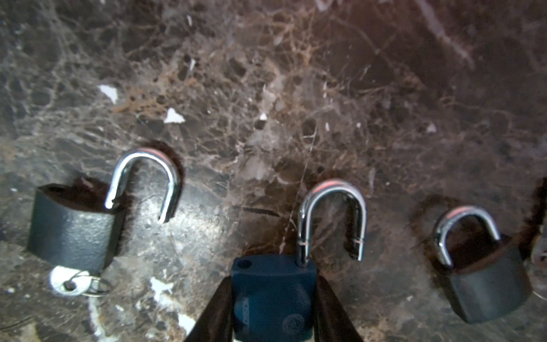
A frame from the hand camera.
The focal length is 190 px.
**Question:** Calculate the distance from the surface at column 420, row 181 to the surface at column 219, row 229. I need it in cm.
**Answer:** 9.5 centimetres

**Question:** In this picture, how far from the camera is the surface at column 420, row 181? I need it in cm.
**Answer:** 8.7 centimetres

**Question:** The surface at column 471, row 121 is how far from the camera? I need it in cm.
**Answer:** 8.2 centimetres

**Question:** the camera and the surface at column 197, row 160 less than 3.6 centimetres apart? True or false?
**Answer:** false

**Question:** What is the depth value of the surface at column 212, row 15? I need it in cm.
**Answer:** 7.5 centimetres

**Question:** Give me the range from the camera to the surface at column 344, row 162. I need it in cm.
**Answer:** 8.6 centimetres

